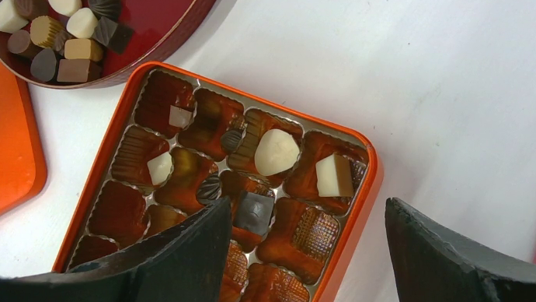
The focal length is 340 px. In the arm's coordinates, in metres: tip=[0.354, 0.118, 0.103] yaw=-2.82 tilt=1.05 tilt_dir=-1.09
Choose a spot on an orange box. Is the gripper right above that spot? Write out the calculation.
Orange box: pixel (322, 137)
Going straight down, the gripper lands at: (336, 207)
Offset right in the picture ≈ -0.005 m
Offset up in the picture ≈ 0.043 m
Picture right, in the arm's axes = (cos(yaw), sin(yaw)) = (cos(-2.82), sin(-2.82)) = (-0.949, -0.316)
Picture up, in the arm's axes = (-sin(yaw), cos(yaw)) = (0.316, -0.949)
Move = offset right × picture right + offset up × picture up = -0.005 × (-0.949, -0.316) + 0.043 × (0.316, -0.949) = (0.018, -0.039) m
New position = tip + move = (0.354, 0.118) + (0.018, -0.039) = (0.372, 0.079) m
Distance to move = √(0.018² + (-0.039)²) = 0.043 m
Lined up (within 0.02 m)? 0.043 ≥ 0.02, so no
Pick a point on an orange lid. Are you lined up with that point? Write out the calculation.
Orange lid: pixel (13, 157)
Going straight down, the gripper lands at: (336, 207)
Offset right in the picture ≈ -0.331 m
Offset up in the picture ≈ 0.051 m
Picture right, in the arm's axes = (cos(yaw), sin(yaw)) = (cos(-2.82), sin(-2.82)) = (-0.949, -0.316)
Picture up, in the arm's axes = (-sin(yaw), cos(yaw)) = (0.316, -0.949)
Move = offset right × picture right + offset up × picture up = -0.331 × (-0.949, -0.316) + 0.051 × (0.316, -0.949) = (0.330, 0.056) m
New position = tip + move = (0.354, 0.118) + (0.330, 0.056) = (0.684, 0.174) m
Distance to move = √(0.330² + 0.056²) = 0.335 m
Lined up (within 0.02 m)? 0.335 ≥ 0.02, so no
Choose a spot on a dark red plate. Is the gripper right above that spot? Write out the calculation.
Dark red plate: pixel (167, 5)
Going straight down, the gripper lands at: (336, 207)
Offset right in the picture ≈ -0.156 m
Offset up in the picture ≈ 0.181 m
Picture right, in the arm's axes = (cos(yaw), sin(yaw)) = (cos(-2.82), sin(-2.82)) = (-0.949, -0.316)
Picture up, in the arm's axes = (-sin(yaw), cos(yaw)) = (0.316, -0.949)
Move = offset right × picture right + offset up × picture up = -0.156 × (-0.949, -0.316) + 0.181 × (0.316, -0.949) = (0.205, -0.122) m
New position = tip + move = (0.354, 0.118) + (0.205, -0.122) = (0.559, -0.004) m
Distance to move = √(0.205² + (-0.122)²) = 0.239 m
Lined up (within 0.02 m)? 0.239 ≥ 0.02, so no
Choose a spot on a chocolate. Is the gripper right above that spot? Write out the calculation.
Chocolate: pixel (112, 34)
Going straight down, the gripper lands at: (336, 207)
Offset right in the picture ≈ -0.200 m
Offset up in the picture ≈ 0.152 m
Picture right, in the arm's axes = (cos(yaw), sin(yaw)) = (cos(-2.82), sin(-2.82)) = (-0.949, -0.316)
Picture up, in the arm's axes = (-sin(yaw), cos(yaw)) = (0.316, -0.949)
Move = offset right × picture right + offset up × picture up = -0.200 × (-0.949, -0.316) + 0.152 × (0.316, -0.949) = (0.238, -0.081) m
New position = tip + move = (0.354, 0.118) + (0.238, -0.081) = (0.592, 0.037) m
Distance to move = √(0.238² + (-0.081)²) = 0.251 m
Lined up (within 0.02 m)? 0.251 ≥ 0.02, so no
